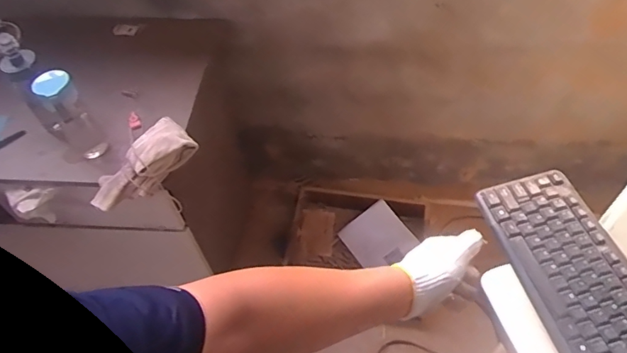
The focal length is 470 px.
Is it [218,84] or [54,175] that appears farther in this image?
[218,84]

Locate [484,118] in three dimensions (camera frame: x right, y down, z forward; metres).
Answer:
(0.561, -0.190, 1.543)

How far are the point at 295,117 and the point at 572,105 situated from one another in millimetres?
866

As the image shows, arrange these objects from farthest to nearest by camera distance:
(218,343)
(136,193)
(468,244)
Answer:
(136,193), (468,244), (218,343)

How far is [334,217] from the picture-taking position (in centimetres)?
172.8

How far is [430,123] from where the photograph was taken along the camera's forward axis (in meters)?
1.58

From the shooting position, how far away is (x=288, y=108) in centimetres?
155.1

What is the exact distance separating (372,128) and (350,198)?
0.957 feet

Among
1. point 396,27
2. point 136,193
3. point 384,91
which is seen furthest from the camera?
point 384,91

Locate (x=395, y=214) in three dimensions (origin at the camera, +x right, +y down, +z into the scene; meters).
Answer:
(0.299, 0.138, 1.726)

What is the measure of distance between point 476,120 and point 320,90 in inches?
20.72

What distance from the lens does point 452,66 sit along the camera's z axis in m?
1.42

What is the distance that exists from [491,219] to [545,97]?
1000mm

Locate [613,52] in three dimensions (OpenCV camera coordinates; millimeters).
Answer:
(826, -341, 1293)

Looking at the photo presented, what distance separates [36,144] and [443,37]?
3.539 feet

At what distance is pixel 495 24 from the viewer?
1298 mm

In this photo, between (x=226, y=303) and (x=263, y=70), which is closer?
(x=226, y=303)

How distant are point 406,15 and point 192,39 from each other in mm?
604

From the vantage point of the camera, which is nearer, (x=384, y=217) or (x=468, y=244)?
(x=468, y=244)

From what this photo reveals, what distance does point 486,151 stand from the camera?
161.2 cm

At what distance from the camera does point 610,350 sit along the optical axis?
516 millimetres

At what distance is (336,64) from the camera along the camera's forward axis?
142.7 cm

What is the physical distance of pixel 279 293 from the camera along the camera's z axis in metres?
0.43
